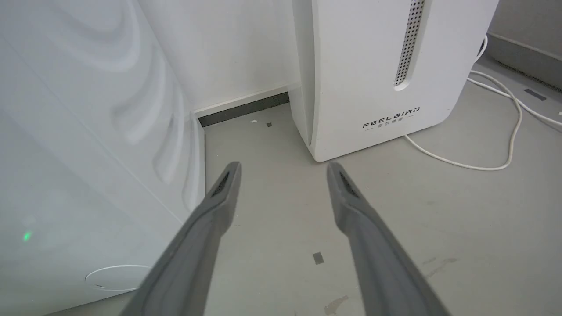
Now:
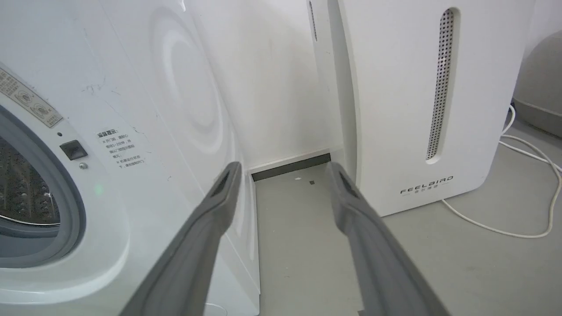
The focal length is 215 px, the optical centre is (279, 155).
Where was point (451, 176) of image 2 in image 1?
[418, 107]
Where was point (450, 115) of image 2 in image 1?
[427, 24]
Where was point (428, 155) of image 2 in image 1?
[396, 81]
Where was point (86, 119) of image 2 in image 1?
out of view
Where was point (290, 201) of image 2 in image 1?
[244, 146]
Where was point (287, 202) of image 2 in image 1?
[240, 148]
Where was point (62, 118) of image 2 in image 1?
out of view
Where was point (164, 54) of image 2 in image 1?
out of view
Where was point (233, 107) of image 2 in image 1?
[161, 27]
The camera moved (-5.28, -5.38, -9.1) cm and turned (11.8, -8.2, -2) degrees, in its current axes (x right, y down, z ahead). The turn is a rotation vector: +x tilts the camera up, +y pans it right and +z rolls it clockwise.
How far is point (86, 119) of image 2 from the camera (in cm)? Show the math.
Same point in image 1: out of view, so can't triangulate
Depth ≈ 21.5 cm
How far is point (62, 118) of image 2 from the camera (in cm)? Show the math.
Same point in image 1: out of view, so can't triangulate
Depth ≈ 23.1 cm
